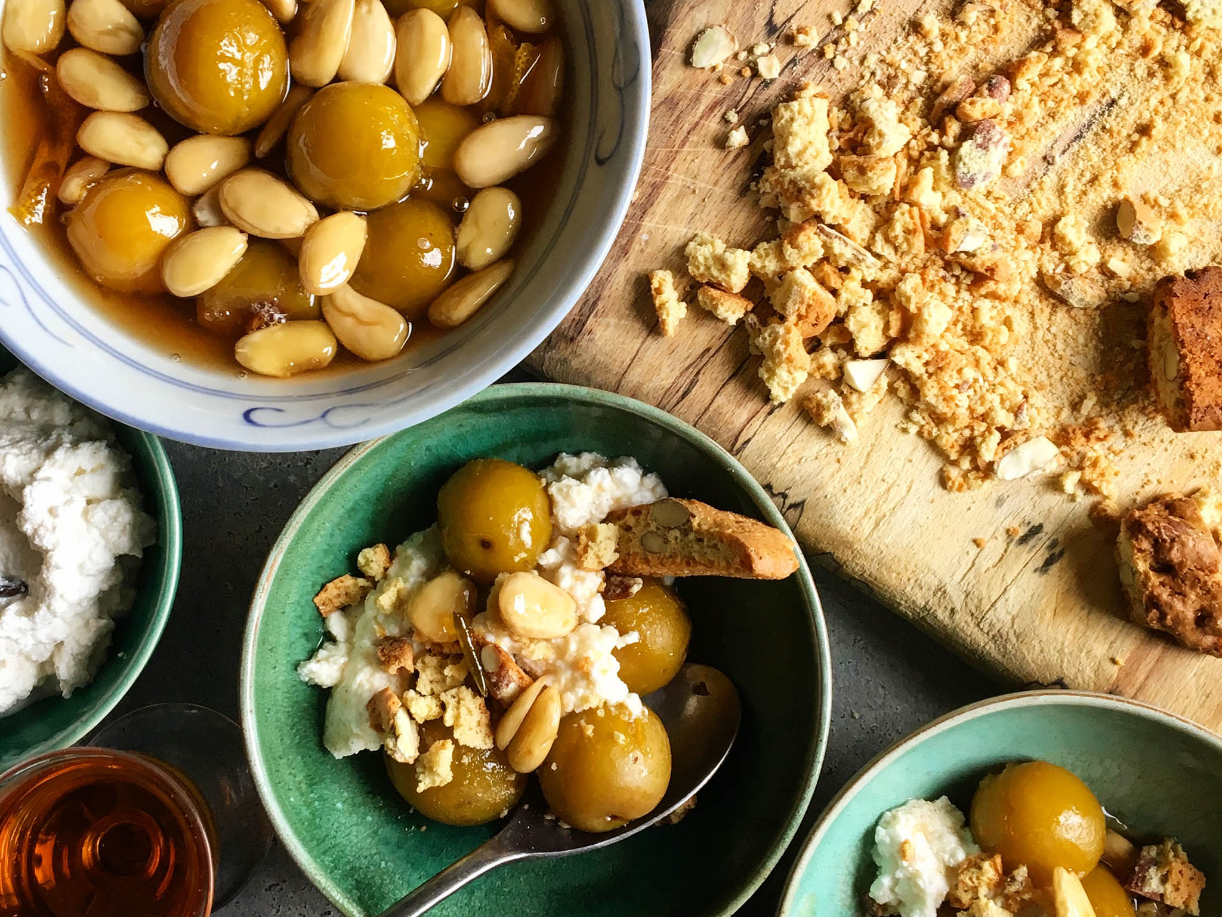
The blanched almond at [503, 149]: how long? The real-world length of the blanched almond at [503, 149] comes to approximately 2.2 cm.
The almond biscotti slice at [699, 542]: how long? The real-world length of the almond biscotti slice at [699, 542] comes to approximately 4.2 cm.
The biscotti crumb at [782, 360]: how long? The real-world length of the biscotti crumb at [782, 360] comes to approximately 1.8 cm.
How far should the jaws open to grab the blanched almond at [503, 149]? From the image, the width of the blanched almond at [503, 149] is estimated at 1.2 cm.
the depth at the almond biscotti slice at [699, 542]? The depth of the almond biscotti slice at [699, 542] is 34.2 cm.
